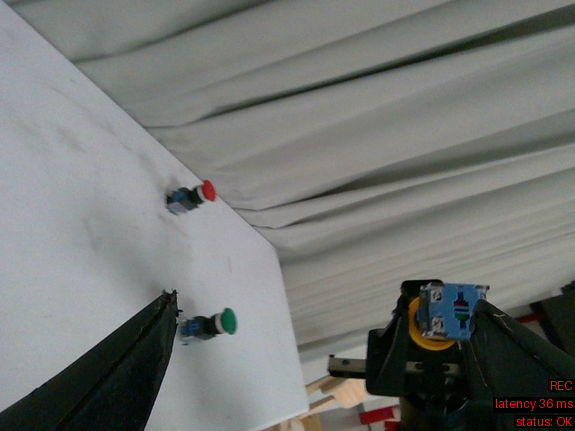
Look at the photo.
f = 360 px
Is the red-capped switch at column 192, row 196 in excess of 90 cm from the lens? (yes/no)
no
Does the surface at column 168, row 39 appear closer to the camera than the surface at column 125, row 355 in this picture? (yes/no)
no
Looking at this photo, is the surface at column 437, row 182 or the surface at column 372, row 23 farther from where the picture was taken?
the surface at column 437, row 182
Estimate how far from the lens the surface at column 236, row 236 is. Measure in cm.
84.1 cm
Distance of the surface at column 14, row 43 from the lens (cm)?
38.5 cm
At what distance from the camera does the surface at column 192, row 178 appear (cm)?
70.8 cm
